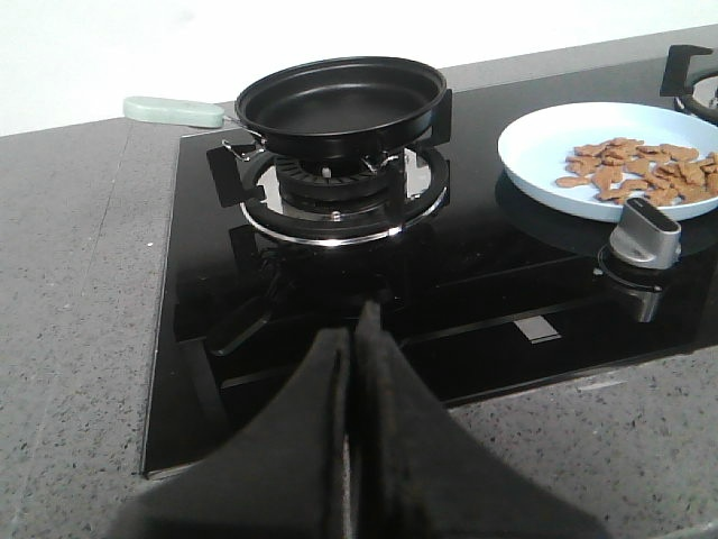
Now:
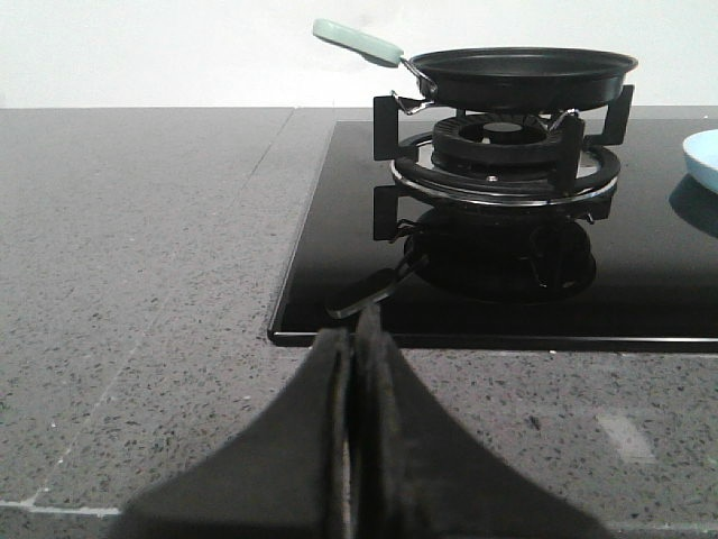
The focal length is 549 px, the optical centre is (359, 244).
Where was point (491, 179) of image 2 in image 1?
[335, 215]
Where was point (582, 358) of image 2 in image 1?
hidden
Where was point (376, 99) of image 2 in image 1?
[209, 153]
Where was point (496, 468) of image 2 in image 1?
on the gripper
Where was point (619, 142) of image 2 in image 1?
[447, 139]
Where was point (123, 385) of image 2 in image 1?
out of view
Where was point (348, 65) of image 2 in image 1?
[180, 65]
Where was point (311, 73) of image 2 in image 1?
[142, 79]
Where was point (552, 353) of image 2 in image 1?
hidden
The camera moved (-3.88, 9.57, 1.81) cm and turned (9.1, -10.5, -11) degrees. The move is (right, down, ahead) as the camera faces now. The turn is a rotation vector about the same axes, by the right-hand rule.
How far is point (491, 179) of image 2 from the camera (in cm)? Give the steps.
In image 1: (335, 215)
Lens distortion: small
With the camera's turn undone = (335, 215) rotated by (-9.1, 10.5, 11) degrees = (433, 308)
Parallax in y = 308 - 179 = 129 px
Pixels from centre = 308 - 244 = 64 px
Depth = (focal length · move down - pixels from centre · move ahead) / parallax = (549 · 9.57 - 64 · 1.81) / 129 = (5253.93 - 115.84) / 129 = 5138.09 / 129 = 39.8 cm
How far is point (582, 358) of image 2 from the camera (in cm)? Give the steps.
In image 1: hidden, so can't triangulate
Depth ≈ 24.0 cm
